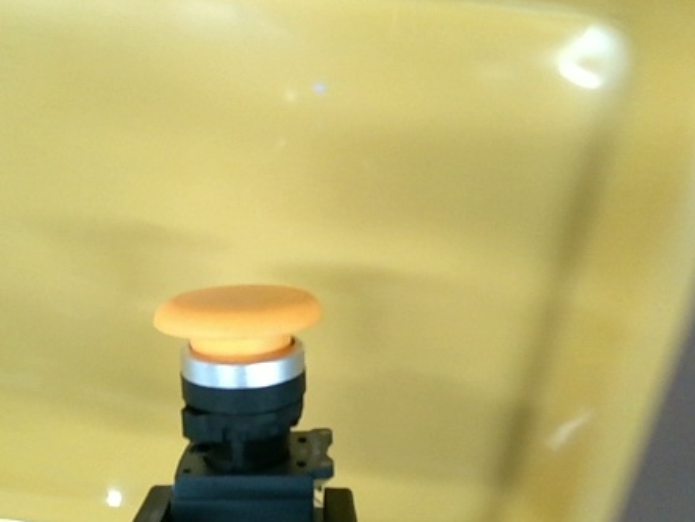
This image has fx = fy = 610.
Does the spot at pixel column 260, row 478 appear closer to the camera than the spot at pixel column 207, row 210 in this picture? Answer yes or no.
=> yes
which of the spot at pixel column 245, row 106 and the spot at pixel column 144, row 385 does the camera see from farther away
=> the spot at pixel column 144, row 385
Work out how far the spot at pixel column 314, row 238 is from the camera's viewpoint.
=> approx. 20.4 centimetres
